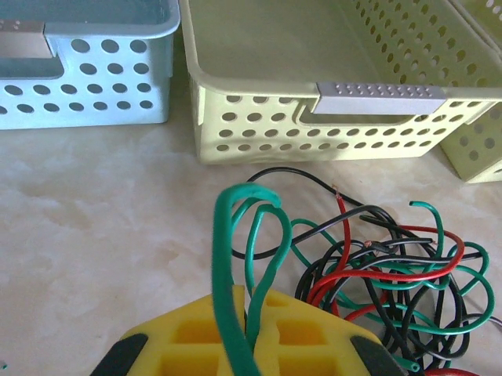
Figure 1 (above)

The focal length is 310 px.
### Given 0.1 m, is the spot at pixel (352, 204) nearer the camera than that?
No

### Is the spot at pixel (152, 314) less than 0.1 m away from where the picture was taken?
No

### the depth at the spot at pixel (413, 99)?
Approximately 0.168 m

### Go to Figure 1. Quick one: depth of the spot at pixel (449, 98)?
Approximately 0.175 m

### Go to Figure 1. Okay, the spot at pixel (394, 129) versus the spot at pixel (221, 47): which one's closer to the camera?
The spot at pixel (394, 129)

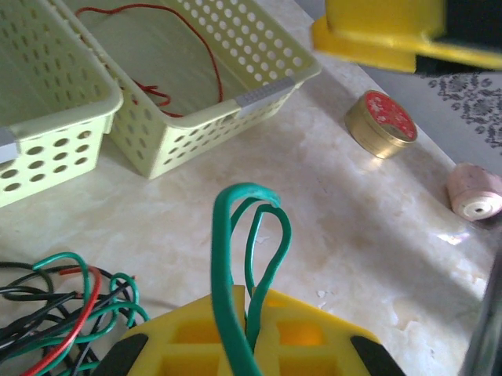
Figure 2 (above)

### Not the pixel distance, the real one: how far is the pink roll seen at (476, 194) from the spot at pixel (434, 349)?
Approximately 0.231 m

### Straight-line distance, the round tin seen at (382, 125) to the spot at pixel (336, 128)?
Approximately 0.059 m

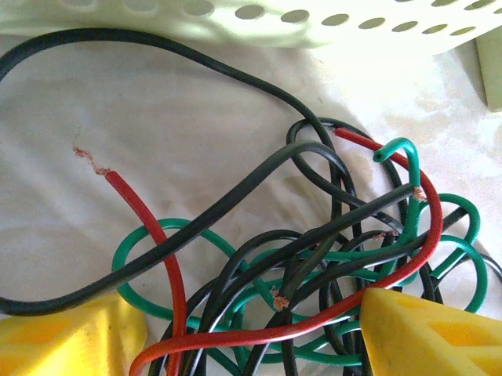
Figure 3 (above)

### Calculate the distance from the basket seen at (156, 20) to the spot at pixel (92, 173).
Approximately 0.046 m

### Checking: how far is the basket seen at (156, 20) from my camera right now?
Approximately 0.084 m

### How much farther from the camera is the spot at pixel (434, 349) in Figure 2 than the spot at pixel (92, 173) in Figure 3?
0.207 m

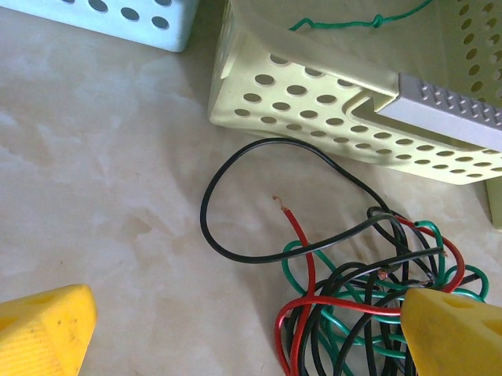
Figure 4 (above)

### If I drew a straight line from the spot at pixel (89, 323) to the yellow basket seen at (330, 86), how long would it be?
Approximately 0.121 m

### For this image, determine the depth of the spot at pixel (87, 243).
Approximately 0.140 m

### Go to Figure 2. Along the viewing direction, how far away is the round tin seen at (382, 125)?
Approximately 0.409 m

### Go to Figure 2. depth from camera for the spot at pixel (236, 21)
Approximately 0.356 m

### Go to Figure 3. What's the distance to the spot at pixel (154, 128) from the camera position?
Approximately 0.093 m

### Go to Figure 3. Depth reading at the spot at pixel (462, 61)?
Approximately 0.133 m

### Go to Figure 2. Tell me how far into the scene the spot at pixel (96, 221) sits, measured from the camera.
Approximately 0.223 m

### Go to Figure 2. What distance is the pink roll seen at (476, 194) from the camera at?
Approximately 0.412 m

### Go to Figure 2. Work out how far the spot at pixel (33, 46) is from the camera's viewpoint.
Approximately 0.226 m

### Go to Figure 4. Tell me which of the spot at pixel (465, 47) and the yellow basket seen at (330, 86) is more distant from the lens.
The spot at pixel (465, 47)

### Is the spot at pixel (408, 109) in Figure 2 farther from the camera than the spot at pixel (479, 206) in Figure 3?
Yes

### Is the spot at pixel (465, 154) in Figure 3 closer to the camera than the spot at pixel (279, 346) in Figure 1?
No

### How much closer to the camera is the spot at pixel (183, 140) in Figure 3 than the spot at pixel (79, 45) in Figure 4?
0.068 m

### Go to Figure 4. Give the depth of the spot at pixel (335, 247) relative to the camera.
Approximately 0.180 m

